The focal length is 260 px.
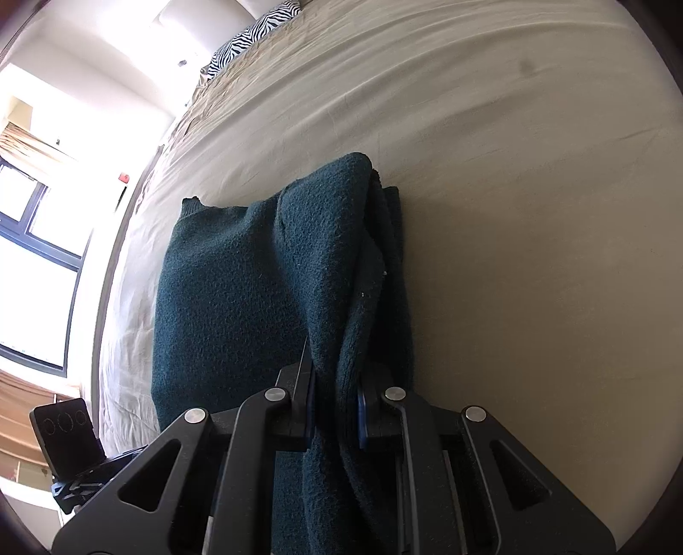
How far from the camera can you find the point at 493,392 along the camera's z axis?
0.103 metres

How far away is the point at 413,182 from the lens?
161 millimetres

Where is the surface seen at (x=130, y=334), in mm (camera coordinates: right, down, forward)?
(-389, 109, 384)

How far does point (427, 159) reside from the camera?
160 millimetres

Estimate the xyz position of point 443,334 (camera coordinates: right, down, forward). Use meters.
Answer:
(0.055, 0.029, 0.126)

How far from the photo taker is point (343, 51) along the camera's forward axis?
0.272m

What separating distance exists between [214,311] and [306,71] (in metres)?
0.363

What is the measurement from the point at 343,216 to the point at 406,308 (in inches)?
2.13

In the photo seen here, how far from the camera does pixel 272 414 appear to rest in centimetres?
7.1

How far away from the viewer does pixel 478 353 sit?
11.3 centimetres

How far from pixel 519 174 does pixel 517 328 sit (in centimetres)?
9.1

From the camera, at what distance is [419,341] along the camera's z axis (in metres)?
0.131

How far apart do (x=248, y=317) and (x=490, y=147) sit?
187mm

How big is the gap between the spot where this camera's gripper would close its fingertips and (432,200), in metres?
0.104

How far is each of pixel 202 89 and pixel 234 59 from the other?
0.729ft

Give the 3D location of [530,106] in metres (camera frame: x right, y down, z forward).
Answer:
(0.143, -0.125, 0.123)

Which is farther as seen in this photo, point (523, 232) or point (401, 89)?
point (401, 89)

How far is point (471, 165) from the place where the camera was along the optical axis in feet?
0.464

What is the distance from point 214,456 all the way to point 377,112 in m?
0.242

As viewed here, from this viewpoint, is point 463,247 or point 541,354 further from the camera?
point 463,247

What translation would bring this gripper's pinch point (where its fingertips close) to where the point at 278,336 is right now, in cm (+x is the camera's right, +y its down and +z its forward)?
(-3.2, -0.4, 1.1)

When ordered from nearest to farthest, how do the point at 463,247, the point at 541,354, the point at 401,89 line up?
1. the point at 541,354
2. the point at 463,247
3. the point at 401,89

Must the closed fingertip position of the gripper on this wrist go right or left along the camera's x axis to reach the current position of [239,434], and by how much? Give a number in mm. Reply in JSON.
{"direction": "left", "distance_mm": 27}

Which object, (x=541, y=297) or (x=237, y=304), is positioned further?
(x=237, y=304)

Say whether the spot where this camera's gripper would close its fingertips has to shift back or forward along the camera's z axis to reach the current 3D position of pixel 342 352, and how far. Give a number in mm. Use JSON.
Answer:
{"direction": "back", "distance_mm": 26}

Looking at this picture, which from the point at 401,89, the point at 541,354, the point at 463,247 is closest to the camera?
the point at 541,354

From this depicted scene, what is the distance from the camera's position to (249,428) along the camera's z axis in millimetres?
61
